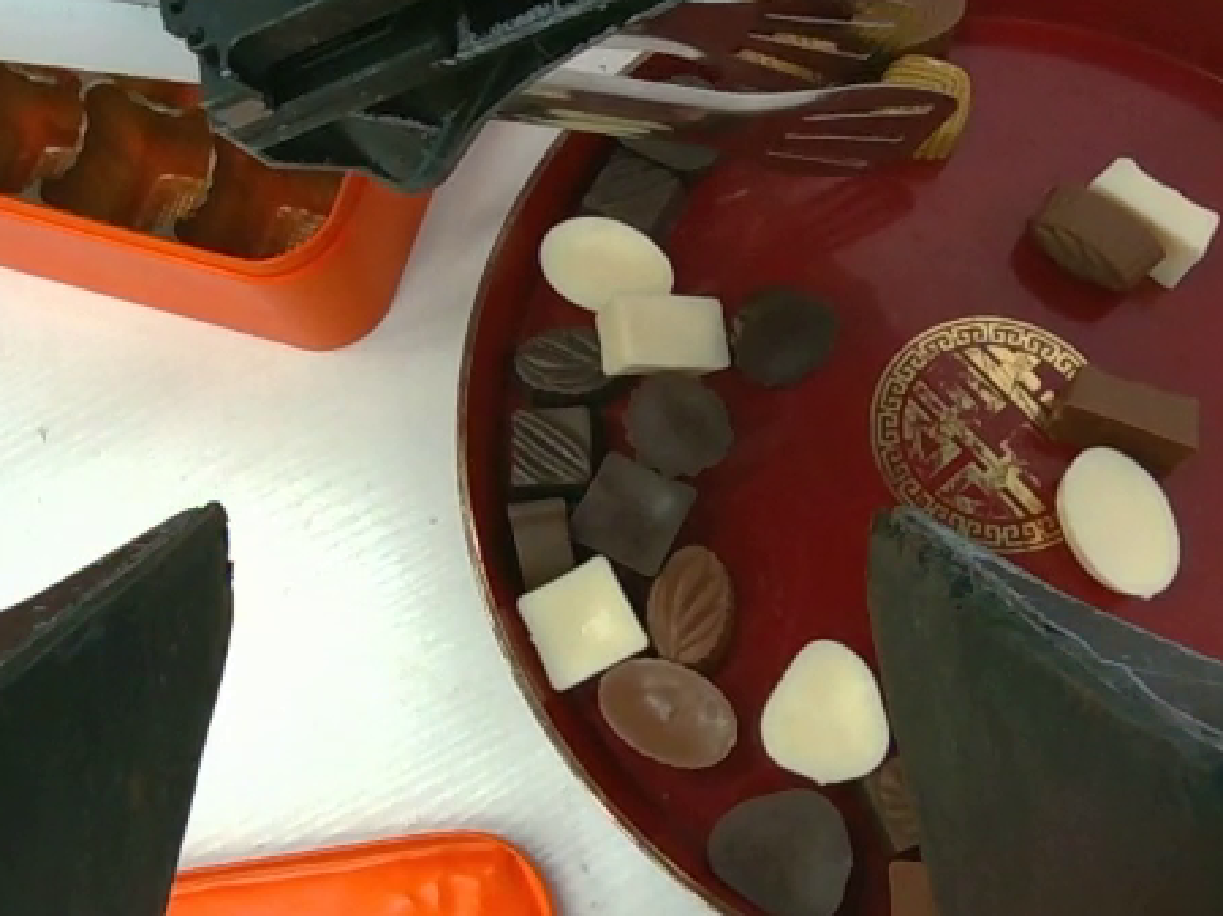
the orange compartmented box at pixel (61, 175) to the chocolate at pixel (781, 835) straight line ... 27 cm
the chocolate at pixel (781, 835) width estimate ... 3 cm
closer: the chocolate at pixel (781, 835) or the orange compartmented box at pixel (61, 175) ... the chocolate
